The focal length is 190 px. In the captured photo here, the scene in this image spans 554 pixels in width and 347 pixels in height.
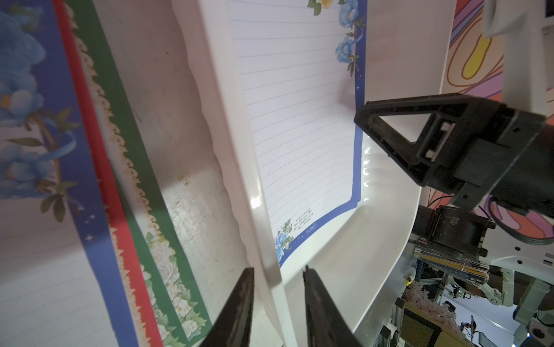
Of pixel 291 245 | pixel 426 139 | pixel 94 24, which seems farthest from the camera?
pixel 291 245

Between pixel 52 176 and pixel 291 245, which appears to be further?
pixel 291 245

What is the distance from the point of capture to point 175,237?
0.415 ft

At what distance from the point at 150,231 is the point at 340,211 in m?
0.220

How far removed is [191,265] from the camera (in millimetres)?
142

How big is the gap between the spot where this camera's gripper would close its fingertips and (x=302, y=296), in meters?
0.151

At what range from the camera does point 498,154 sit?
0.125 metres

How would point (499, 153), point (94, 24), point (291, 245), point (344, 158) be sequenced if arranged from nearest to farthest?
1. point (94, 24)
2. point (499, 153)
3. point (291, 245)
4. point (344, 158)

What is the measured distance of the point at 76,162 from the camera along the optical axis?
8.9 centimetres

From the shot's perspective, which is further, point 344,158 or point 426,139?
point 344,158

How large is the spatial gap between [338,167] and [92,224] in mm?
217

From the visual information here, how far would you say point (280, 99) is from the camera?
0.150 metres

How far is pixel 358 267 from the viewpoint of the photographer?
9.76 inches

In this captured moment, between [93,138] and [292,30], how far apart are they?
13.7cm

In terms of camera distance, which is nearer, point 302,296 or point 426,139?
point 426,139

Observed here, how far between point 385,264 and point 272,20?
0.277 metres

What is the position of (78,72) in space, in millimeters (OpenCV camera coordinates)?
(-86, -39, 83)

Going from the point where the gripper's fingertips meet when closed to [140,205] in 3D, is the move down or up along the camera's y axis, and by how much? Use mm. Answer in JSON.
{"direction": "up", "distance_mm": 32}

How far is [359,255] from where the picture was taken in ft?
0.849

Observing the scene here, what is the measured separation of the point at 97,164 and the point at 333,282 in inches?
9.73

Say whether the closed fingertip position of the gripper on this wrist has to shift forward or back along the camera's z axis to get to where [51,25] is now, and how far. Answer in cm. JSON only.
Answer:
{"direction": "back", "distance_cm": 2.0}

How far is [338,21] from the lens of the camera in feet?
0.561

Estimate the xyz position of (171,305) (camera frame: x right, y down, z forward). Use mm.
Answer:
(-74, 88, 135)

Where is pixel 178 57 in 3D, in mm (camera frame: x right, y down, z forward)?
(-55, -59, 107)

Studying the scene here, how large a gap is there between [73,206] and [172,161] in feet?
0.155

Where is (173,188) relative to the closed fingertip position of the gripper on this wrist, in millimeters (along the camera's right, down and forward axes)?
(-66, -40, 26)

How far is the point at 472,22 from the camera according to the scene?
17.76 inches
